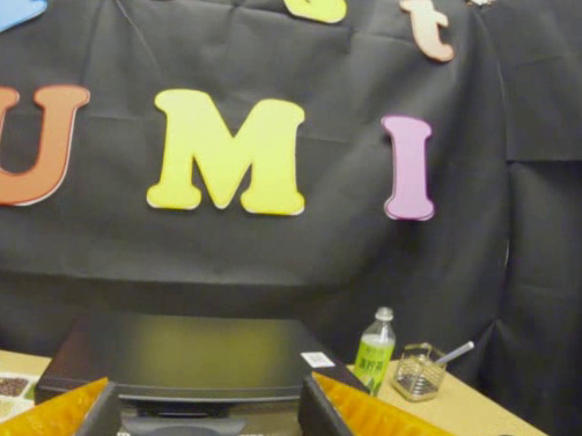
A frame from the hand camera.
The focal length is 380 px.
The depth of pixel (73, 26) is 0.675 meters.
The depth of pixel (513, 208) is 1.077 meters.
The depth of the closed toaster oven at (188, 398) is 0.281 meters.
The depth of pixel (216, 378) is 0.326 meters.
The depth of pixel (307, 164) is 0.856 meters.
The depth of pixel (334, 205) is 0.856 meters.
